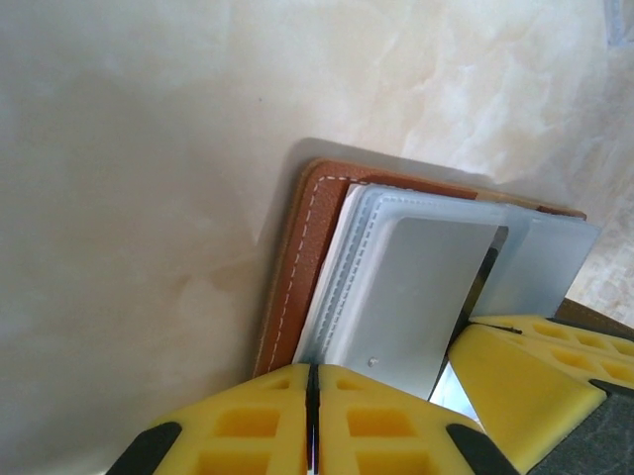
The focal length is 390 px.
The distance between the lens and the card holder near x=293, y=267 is 7.7cm.
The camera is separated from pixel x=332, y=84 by 7.1cm.
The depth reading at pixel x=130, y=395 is 7.4cm.
